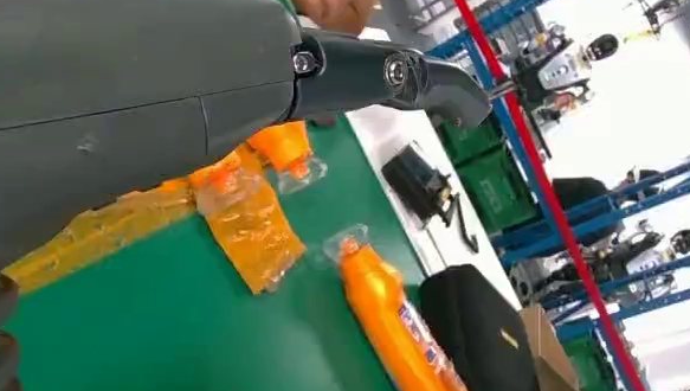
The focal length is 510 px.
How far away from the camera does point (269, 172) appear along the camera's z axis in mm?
620

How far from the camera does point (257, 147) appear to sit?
0.598 metres

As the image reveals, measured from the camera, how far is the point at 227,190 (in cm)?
49.7

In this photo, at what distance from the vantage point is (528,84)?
447.3 centimetres

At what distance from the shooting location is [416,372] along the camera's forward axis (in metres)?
0.615
